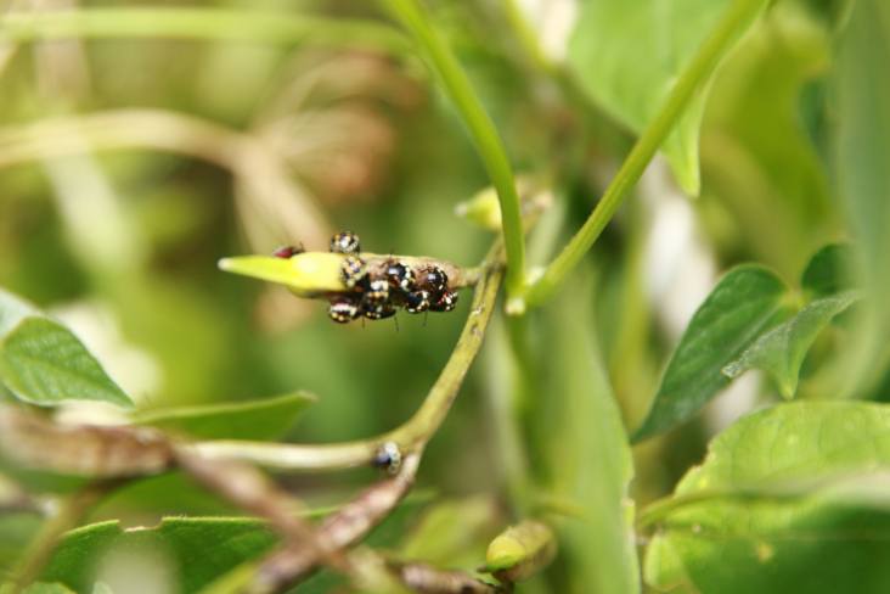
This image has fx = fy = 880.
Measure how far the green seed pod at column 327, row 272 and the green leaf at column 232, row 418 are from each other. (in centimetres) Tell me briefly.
About 2.5 centimetres.
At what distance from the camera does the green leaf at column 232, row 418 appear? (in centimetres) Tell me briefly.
It's roughly 9.7 centimetres from the lens.
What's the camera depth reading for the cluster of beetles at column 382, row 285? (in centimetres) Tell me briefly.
I'd estimate 8.7 centimetres.
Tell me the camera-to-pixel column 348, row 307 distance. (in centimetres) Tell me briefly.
That's 8.7 centimetres.
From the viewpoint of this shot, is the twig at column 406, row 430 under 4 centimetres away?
no
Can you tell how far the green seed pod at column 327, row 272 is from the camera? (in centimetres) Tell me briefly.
Roughly 8.2 centimetres from the viewpoint.
